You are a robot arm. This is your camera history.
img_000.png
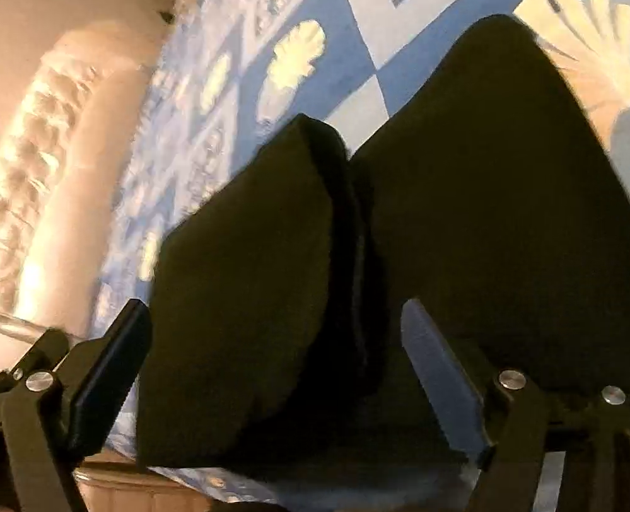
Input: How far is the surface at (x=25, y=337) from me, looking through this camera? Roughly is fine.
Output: Around 0.89 metres.
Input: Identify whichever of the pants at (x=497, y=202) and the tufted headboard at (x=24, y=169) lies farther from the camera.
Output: The tufted headboard.
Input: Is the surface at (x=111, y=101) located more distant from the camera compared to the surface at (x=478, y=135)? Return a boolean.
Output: True
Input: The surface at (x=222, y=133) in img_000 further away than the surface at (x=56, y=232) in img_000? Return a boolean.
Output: False
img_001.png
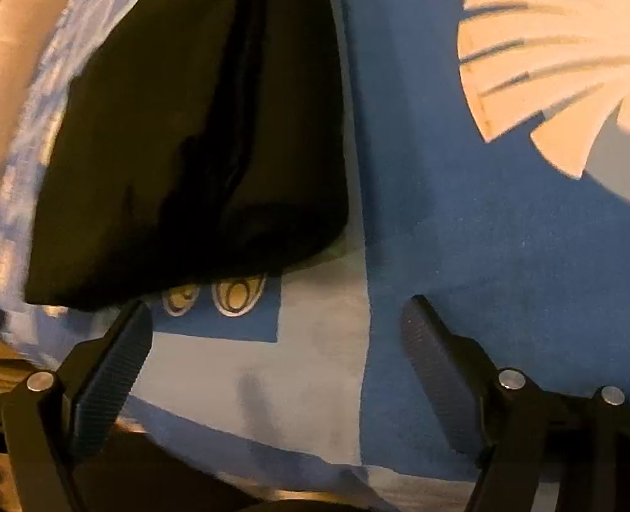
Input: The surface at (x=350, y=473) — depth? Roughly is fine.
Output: Around 0.12 metres.
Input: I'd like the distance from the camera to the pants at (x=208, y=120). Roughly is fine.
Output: Around 0.11 metres.
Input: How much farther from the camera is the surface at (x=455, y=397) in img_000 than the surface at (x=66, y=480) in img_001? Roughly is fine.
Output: 0.03 metres.
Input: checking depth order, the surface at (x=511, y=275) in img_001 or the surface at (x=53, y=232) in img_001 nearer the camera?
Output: The surface at (x=511, y=275) in img_001.
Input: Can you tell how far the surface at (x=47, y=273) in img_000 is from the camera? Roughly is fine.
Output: Around 1.00 metres.
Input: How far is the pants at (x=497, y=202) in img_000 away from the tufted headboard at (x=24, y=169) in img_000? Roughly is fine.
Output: Around 1.53 metres.
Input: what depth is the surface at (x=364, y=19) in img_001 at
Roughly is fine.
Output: Around 0.15 metres.
